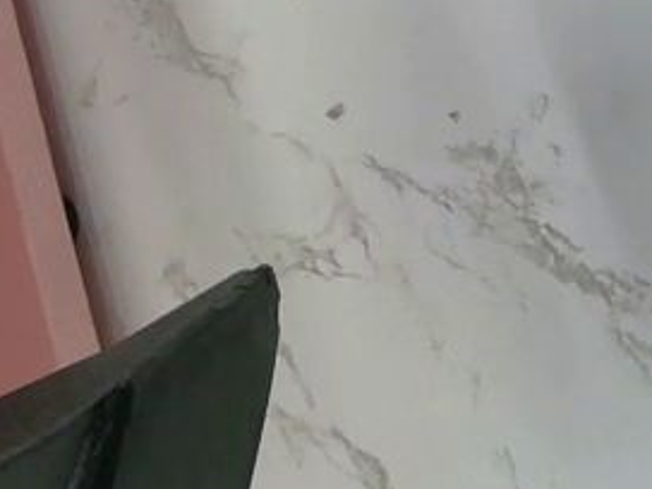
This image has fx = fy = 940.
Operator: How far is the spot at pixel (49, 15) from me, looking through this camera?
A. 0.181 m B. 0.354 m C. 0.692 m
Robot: B.
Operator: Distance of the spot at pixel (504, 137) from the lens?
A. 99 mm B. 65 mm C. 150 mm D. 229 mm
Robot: D.
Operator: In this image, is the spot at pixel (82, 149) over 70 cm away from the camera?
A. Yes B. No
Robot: B.
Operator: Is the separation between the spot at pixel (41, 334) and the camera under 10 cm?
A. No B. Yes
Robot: A.
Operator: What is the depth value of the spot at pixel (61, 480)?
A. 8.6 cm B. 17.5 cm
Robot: A.
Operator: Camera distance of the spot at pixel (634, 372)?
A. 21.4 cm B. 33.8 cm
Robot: A.
